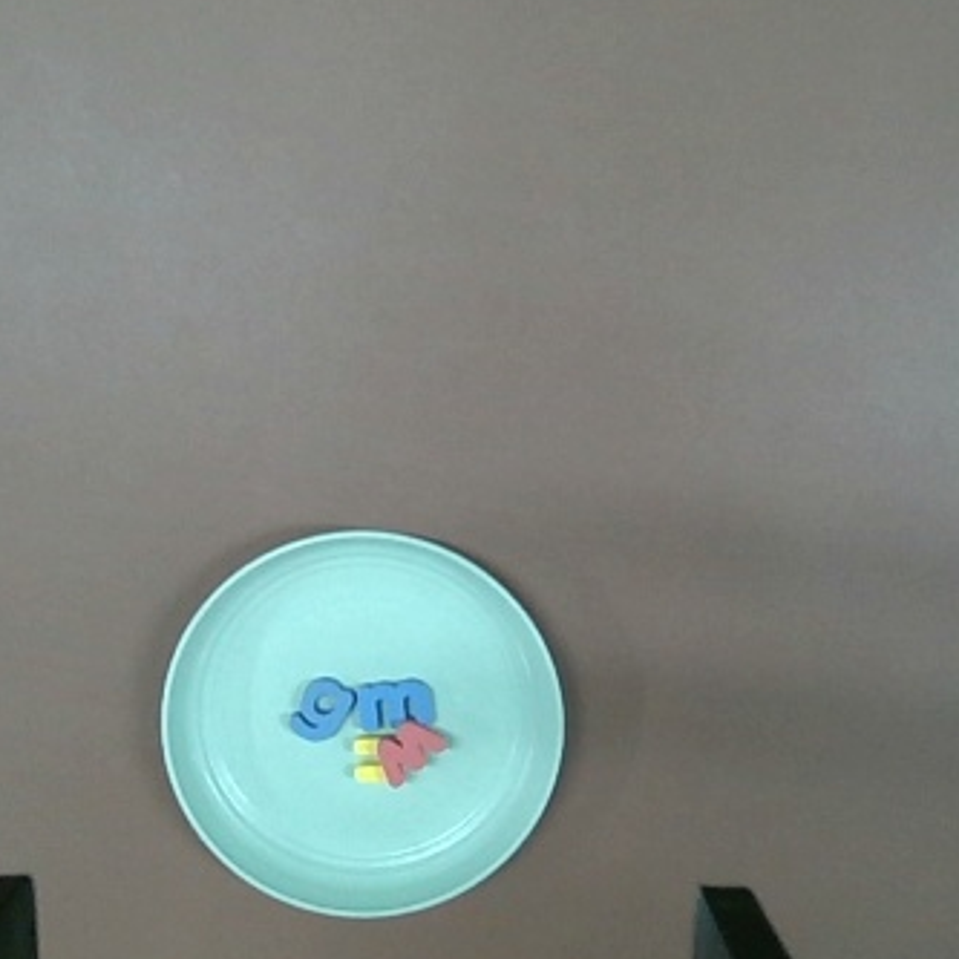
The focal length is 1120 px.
* **the green plate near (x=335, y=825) depth along approach from fingertips:** 40.7 centimeters
* **left/right shift for the green plate:** left 4.4 centimeters
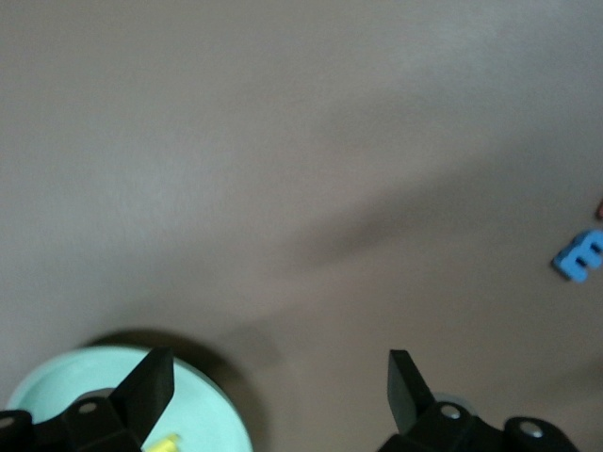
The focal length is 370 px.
* **the small blue foam letter depth along approach from fingertips:** 10.3 centimeters
* **left/right shift for the small blue foam letter:** right 21.1 centimeters
